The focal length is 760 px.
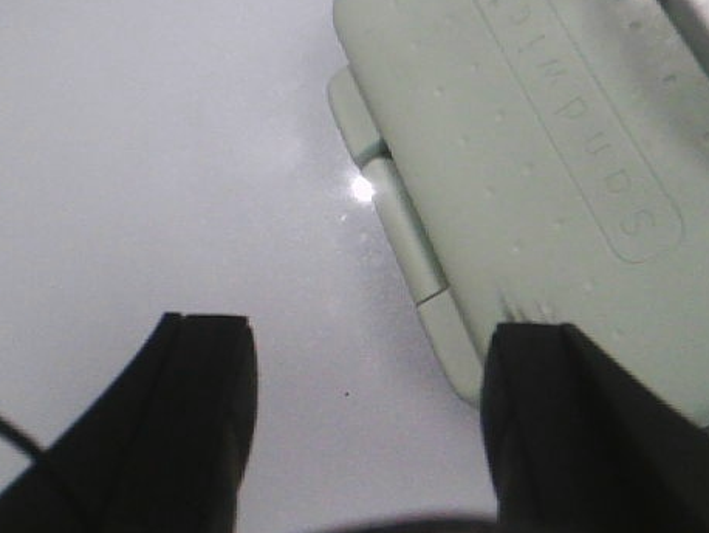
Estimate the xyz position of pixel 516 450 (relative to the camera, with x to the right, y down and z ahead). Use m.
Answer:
(0.019, 0.021, 0.090)

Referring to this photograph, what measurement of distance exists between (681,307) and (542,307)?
51 millimetres

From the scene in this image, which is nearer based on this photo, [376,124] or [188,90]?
[376,124]

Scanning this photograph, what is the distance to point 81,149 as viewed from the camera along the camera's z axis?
20.74 inches

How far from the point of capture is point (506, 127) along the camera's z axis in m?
0.313

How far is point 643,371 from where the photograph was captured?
279 millimetres

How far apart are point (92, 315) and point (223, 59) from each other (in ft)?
0.616

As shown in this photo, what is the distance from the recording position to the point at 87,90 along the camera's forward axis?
539 millimetres

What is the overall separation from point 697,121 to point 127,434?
9.84 inches

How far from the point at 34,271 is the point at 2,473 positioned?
124 mm

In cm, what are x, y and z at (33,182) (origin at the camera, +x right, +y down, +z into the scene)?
(-22.2, -5.9, 53.1)

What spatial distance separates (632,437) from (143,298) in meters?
0.429

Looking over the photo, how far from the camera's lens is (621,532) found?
0.256 ft

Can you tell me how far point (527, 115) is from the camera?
309 millimetres

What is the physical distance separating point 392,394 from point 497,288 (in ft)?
0.420

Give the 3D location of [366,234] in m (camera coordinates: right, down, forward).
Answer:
(0.007, -0.019, 0.444)

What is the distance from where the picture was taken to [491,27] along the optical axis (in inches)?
12.65

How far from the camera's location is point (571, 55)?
30.1 centimetres

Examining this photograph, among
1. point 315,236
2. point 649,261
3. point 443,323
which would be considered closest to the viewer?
point 649,261

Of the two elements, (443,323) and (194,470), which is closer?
(194,470)

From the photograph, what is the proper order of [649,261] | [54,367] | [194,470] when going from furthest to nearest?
[54,367] > [649,261] > [194,470]

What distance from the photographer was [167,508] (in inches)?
3.03

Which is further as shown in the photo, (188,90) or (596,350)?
(188,90)
